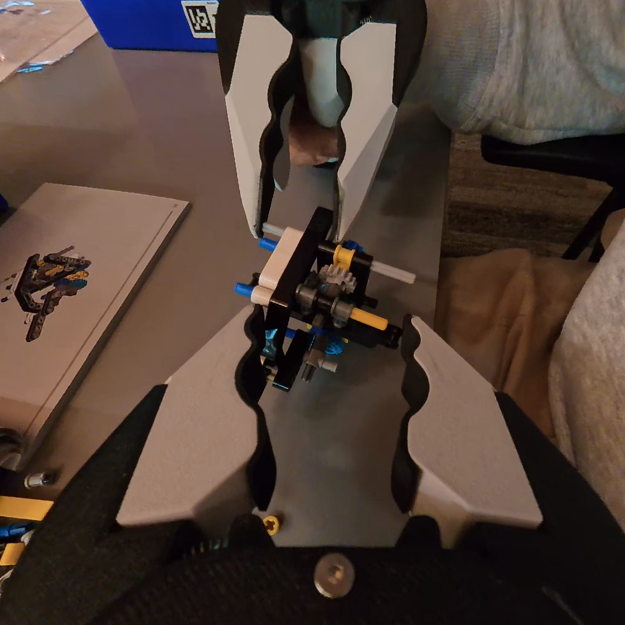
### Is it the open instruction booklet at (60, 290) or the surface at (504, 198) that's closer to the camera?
The open instruction booklet at (60, 290)

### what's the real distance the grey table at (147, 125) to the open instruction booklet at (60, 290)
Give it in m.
0.196 meters

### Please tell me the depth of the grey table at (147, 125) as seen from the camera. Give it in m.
0.350 meters

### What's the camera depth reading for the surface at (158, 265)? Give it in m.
0.246 meters

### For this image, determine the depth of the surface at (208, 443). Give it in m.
0.075 meters

